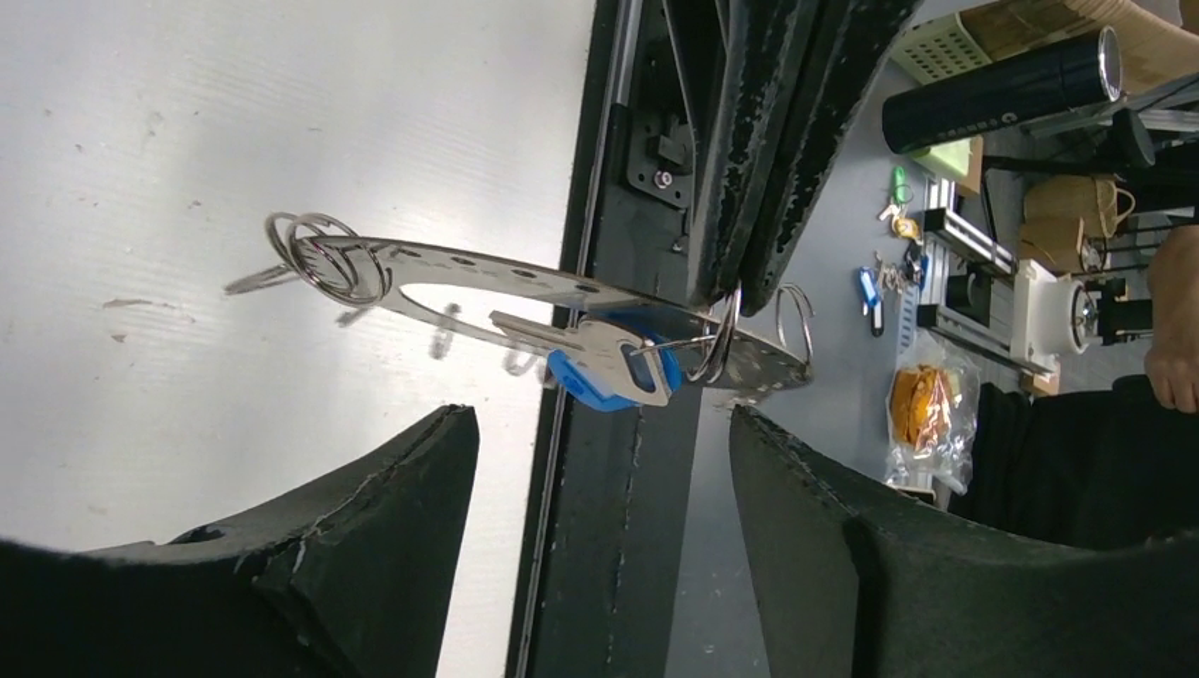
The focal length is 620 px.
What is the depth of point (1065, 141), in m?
3.352
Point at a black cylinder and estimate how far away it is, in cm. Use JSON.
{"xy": [1063, 76], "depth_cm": 58.7}
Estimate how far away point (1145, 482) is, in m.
0.850
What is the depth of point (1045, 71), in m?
0.598
